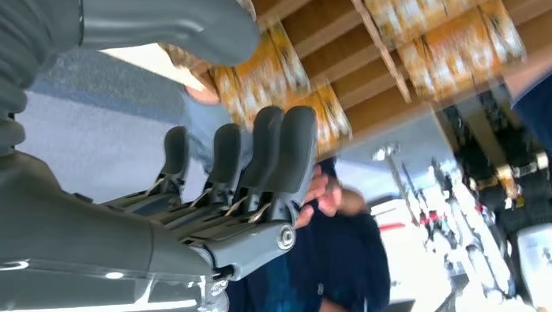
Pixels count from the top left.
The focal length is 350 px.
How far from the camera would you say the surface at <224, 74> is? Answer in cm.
20.5 cm
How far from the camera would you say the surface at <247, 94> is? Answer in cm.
20.4 cm
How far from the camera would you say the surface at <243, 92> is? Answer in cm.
20.4 cm
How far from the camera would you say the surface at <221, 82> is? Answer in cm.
20.7 cm
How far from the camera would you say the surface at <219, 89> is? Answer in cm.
20.9 cm
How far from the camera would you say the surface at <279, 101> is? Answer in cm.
20.1 cm
